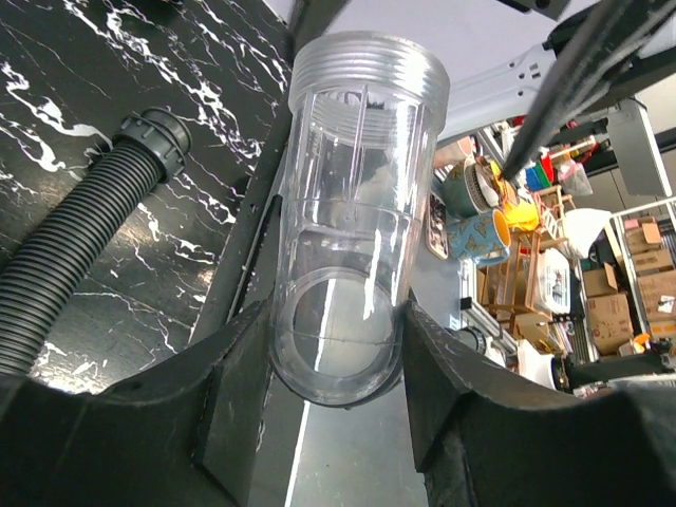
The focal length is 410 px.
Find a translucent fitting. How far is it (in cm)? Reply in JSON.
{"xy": [370, 92], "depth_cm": 12.4}
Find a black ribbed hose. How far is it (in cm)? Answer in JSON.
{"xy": [40, 279], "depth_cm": 29.2}
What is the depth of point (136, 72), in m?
0.434
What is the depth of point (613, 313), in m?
3.363
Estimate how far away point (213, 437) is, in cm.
7.5
